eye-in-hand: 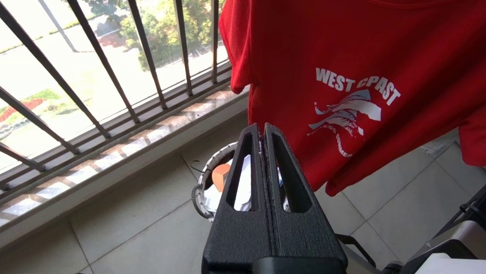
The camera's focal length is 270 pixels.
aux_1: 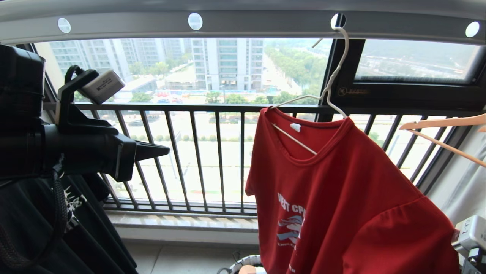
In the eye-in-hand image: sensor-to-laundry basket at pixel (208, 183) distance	3.7 feet
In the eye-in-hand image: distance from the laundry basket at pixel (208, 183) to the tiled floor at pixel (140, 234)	1.5 feet
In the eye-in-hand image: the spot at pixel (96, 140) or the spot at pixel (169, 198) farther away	the spot at pixel (169, 198)
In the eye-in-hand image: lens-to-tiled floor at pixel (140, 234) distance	4.1 feet
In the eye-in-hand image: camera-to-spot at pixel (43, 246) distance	3.9 feet
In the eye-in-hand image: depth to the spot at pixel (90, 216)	4.2 feet
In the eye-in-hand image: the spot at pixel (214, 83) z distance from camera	4.4 feet
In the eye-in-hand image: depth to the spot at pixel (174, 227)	4.2 feet
